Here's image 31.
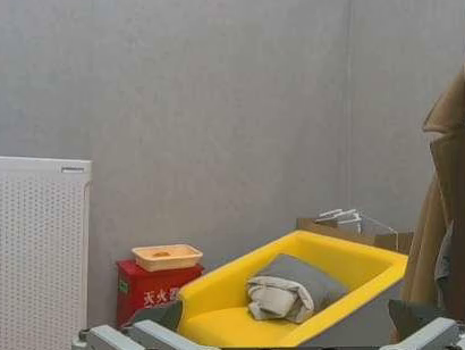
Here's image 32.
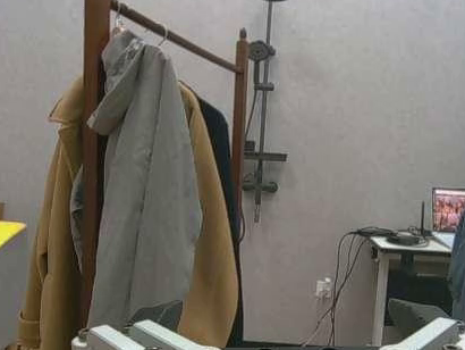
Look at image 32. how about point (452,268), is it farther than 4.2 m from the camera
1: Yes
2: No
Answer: 2
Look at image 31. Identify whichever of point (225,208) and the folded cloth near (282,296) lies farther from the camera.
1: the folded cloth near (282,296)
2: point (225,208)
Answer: 2
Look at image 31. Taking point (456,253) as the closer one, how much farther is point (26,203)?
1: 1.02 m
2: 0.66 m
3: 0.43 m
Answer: 1
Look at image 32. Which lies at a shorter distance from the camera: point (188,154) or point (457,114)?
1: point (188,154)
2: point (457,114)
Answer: 1
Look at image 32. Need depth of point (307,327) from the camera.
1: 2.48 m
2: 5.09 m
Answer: 1
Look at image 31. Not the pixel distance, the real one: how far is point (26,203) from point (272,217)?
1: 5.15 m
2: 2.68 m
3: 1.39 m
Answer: 3
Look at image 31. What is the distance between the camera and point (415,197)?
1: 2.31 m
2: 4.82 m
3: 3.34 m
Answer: 1
